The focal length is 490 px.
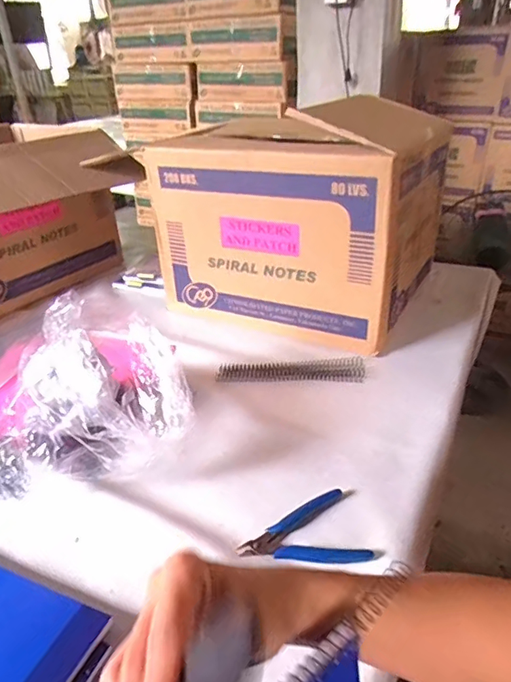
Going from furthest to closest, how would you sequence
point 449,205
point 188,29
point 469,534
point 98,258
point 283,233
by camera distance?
point 449,205
point 188,29
point 469,534
point 98,258
point 283,233

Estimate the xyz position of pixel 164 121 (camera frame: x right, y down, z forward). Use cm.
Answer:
(-37.5, -89.9, 201.7)

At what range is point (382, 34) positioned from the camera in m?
1.361

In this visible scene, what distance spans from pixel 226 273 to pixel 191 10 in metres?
1.354

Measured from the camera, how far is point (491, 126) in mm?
1741

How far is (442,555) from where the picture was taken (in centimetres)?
135.7

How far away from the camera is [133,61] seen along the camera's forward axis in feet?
6.304

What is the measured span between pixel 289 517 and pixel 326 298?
1.155 ft

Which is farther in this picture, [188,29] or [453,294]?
[188,29]

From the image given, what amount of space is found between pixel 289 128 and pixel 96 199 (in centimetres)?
43.3

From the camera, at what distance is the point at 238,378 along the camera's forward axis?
28.35 inches

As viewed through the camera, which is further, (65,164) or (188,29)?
(188,29)

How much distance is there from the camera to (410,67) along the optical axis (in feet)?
5.348

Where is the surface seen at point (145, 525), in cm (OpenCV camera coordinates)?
(-11.2, 18.8, 50.0)

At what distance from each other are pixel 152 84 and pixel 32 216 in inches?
51.09

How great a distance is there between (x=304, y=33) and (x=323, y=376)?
1187 millimetres

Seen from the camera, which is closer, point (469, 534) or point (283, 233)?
point (283, 233)

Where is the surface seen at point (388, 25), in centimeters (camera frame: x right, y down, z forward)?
(36.8, -87.0, 135.7)

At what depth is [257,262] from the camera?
2.531 feet

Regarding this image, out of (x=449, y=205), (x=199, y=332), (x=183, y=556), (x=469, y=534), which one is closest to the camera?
(x=183, y=556)

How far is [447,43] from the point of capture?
1.632 m

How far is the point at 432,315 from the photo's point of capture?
92.5 cm

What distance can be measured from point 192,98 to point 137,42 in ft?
0.943
